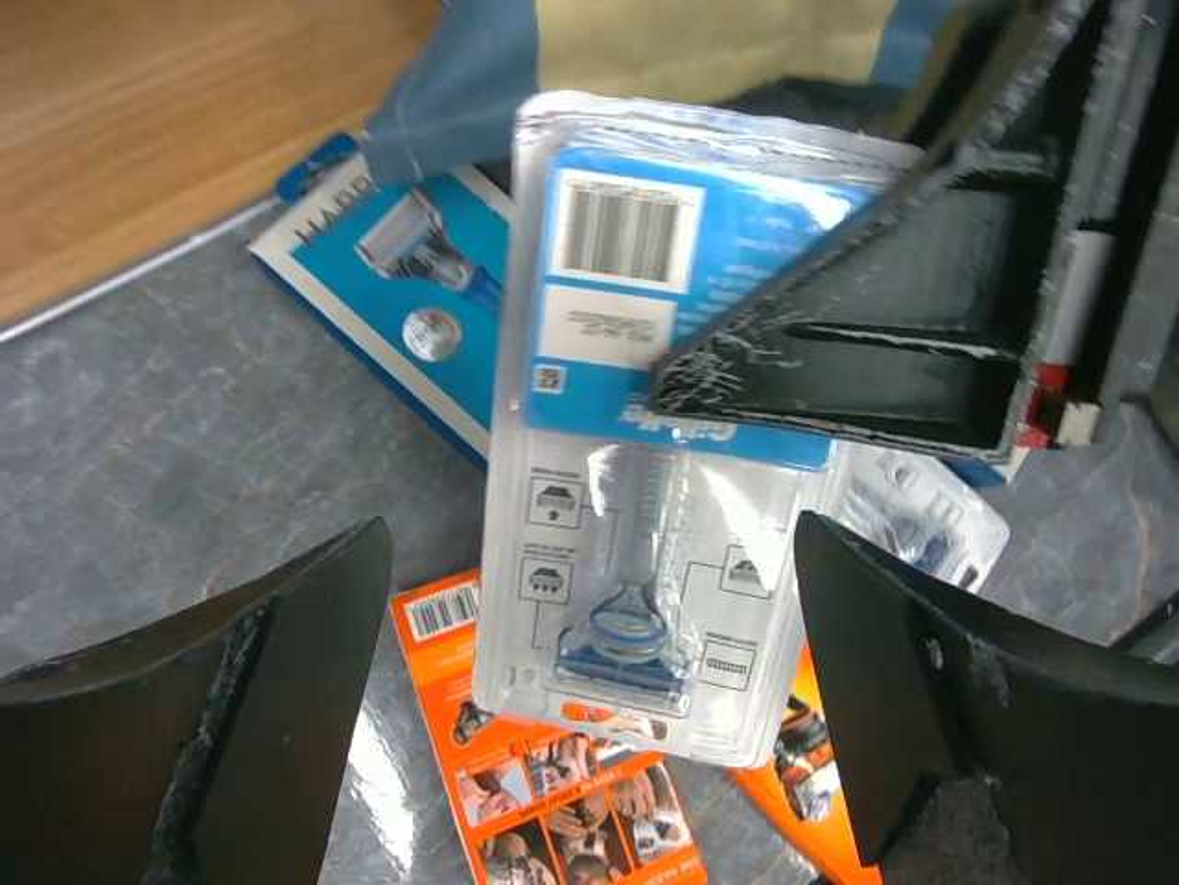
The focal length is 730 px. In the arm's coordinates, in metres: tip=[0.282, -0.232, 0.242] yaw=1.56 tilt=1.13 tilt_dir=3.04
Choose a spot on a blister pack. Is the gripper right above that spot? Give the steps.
Blister pack: at (640, 607)
Spot straight below the gripper: (555, 563)
Gap right in the picture: about 0.025 m
Gap up in the picture: about -0.014 m
Picture right, in the arm's axes = (cos(yaw), sin(yaw)) = (cos(1.56), sin(1.56)) = (0.011, 1.000)
Picture up, in the arm's axes = (-sin(yaw), cos(yaw)) = (-1.000, 0.011)
Move = gap right * picture right + gap up * picture up = 0.025 * (0.011, 1.000) + (-0.014) * (-1.000, 0.011) = (0.014, 0.025) m
Goal = tip + move = (0.282, -0.232) + (0.014, 0.025) = (0.296, -0.207) m
Length of the move = sqrt(0.014^2 + 0.025^2) = 0.029 m
Lined up (within 0.02 m)? 0.029 >= 0.02, so no
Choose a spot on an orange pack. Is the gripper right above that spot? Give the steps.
Orange pack: at (559, 806)
Spot straight below the gripper: (555, 563)
Gap right in the picture: about 0.018 m
Gap up in the picture: about -0.100 m
Picture right, in the arm's axes = (cos(yaw), sin(yaw)) = (cos(1.56), sin(1.56)) = (0.011, 1.000)
Picture up, in the arm's axes = (-sin(yaw), cos(yaw)) = (-1.000, 0.011)
Move = gap right * picture right + gap up * picture up = 0.018 * (0.011, 1.000) + (-0.100) * (-1.000, 0.011) = (0.100, 0.017) m
Goal = tip + move = (0.282, -0.232) + (0.100, 0.017) = (0.382, -0.215) m
Length of the move = sqrt(0.100^2 + 0.017^2) = 0.101 m
Lined up (within 0.02 m)? 0.101 >= 0.02, so no
